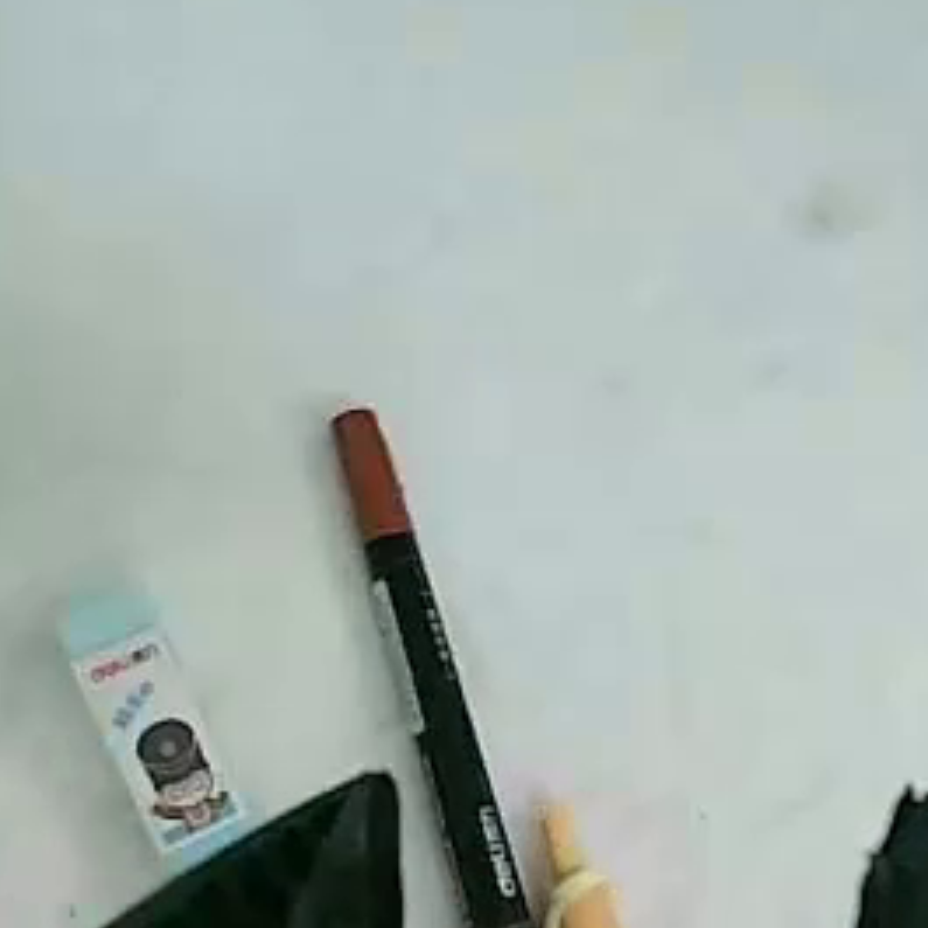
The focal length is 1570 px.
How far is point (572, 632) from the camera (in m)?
0.292
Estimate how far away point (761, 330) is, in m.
0.321
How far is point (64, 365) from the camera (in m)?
0.290
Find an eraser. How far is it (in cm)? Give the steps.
Pixel: (131, 681)
Edge pixels: (105, 746), (195, 705)
Apparent size = √((195 − 105)² + (746 − 705)²) = 99 px
Actual size ≈ 1.6 cm
Distance = focal length × actual size / apparent size = 1570 × 1.6 / 99 = 25.4 cm
